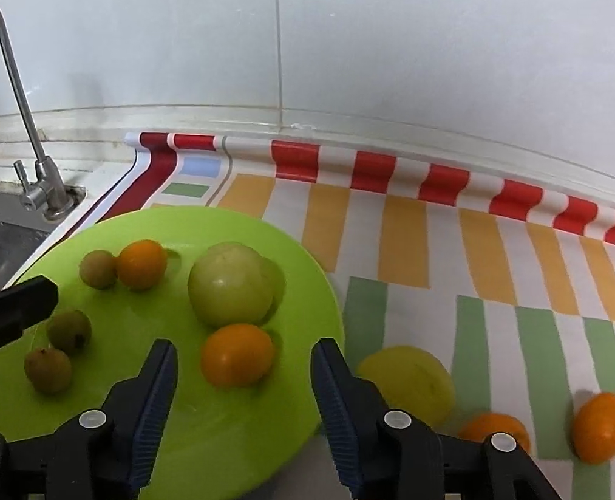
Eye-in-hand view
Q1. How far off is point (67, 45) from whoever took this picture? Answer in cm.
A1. 29.7 cm

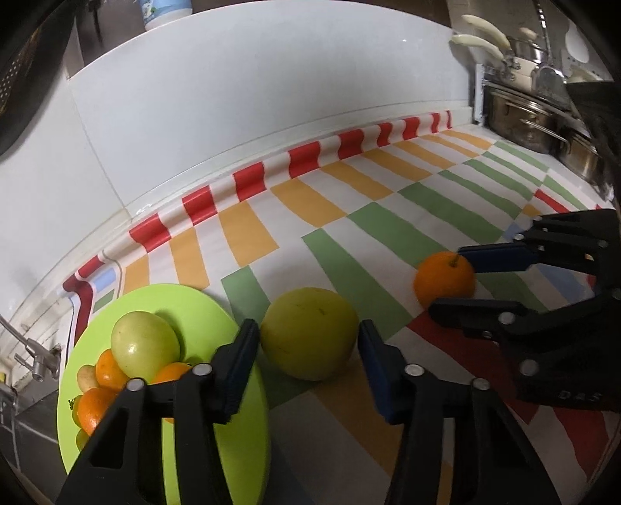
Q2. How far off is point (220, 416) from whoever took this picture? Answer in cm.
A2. 6.3 cm

